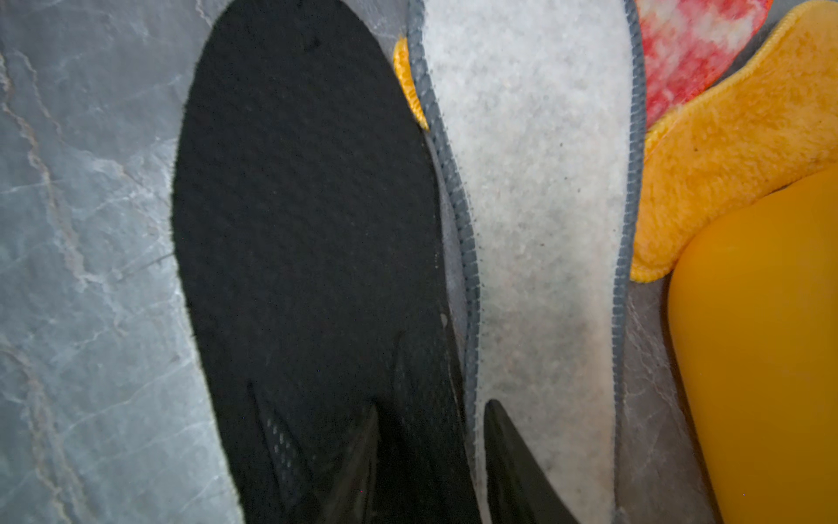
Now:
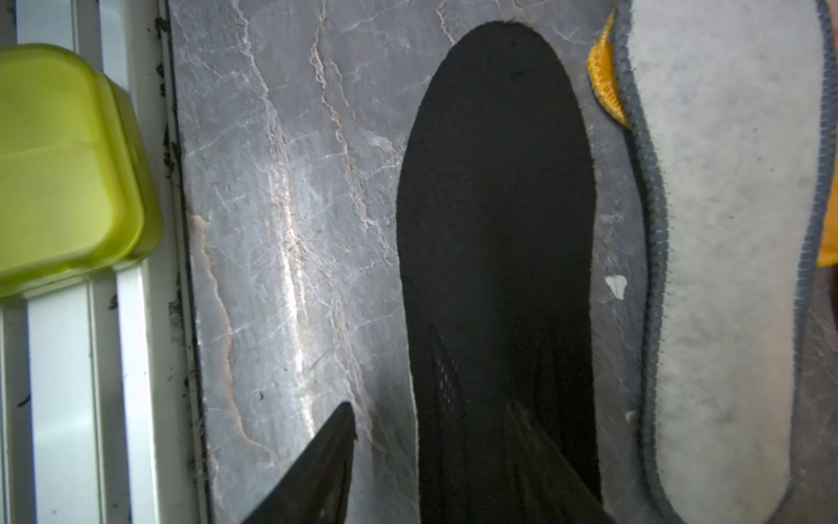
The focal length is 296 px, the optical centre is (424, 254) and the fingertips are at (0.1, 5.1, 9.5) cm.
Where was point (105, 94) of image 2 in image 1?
out of view
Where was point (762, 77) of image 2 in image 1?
[567, 85]
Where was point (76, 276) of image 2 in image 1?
out of view
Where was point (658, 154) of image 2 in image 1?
[461, 175]
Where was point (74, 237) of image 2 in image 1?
out of view
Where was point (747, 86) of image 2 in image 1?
[552, 94]
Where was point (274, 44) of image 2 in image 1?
out of view
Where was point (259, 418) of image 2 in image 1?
out of view
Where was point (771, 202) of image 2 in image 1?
[582, 226]
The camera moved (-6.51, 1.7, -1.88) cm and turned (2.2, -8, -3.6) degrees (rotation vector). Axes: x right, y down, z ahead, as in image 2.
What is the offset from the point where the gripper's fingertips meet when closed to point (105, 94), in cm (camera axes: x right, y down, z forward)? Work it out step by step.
In image 1: out of view, so can't triangulate
Depth ≈ 10.0 cm
Right of the camera ≈ -10.8 cm
Down from the camera ≈ -5.0 cm
From the fingertips = (right, down, depth) − fingertips = (-10.8, -5.0, 10.0) − (0.1, 5.1, 9.5) = (-10.9, -10.1, 0.5) cm
Between the fingers? no
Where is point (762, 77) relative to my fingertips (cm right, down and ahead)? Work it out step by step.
In image 1: (567, 85)
Lens distortion: small
Without the rotation = (567, 85) rotated by (-2.2, 8, 3.6) degrees = (629, 97)
Shift in x = 629 − 762 = -133 px
Pixels from centre = 629 − 424 = 205 px
Depth = (focal length × move right − pixels from centre × move ahead) / shift = (296 × (-6.51) − 205 × (-1.88)) / (-133) = (-1926.96 − (-385.4)) / (-133) = -1541.56 / (-133) = 11.6 cm
Right of the camera ≈ 13.3 cm
Down from the camera ≈ -6.5 cm
From the fingertips = (right, down, depth) − fingertips = (13.3, -6.5, 11.6) − (0.1, 5.1, 9.5) = (13.2, -11.6, 2.1) cm
Between the fingers? no
